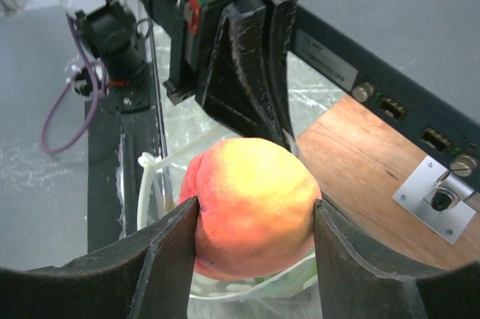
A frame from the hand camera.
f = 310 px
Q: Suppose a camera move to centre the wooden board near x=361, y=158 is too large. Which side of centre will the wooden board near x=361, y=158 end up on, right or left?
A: left
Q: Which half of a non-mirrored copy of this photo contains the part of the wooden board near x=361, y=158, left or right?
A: right
